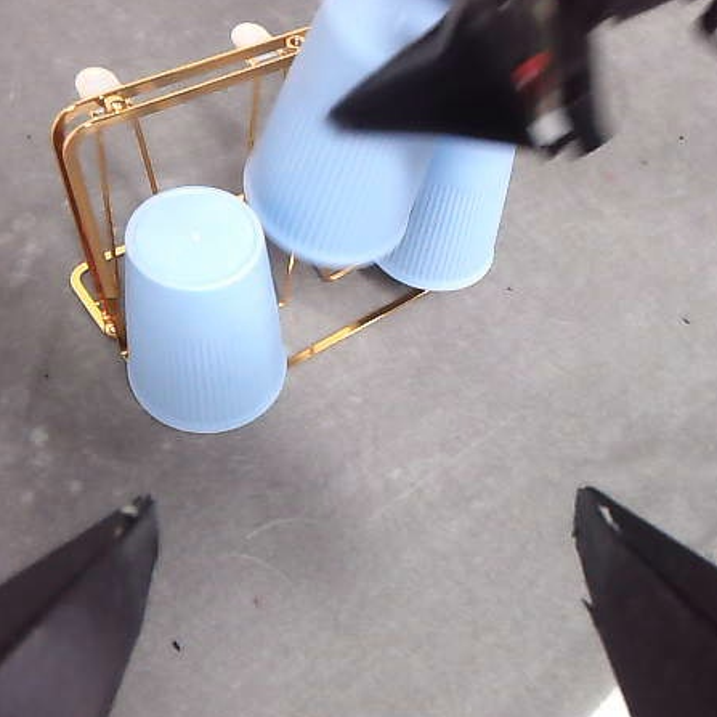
Left of the end effector or right of it, where's the rack seen at x=85, y=132? left
Please estimate how far the rack seen at x=85, y=132 lies ahead of the gripper tips along its pointing axis. 0.208 m
Say whether I should move up or down, in my camera's view, to point at the rack seen at x=85, y=132. up
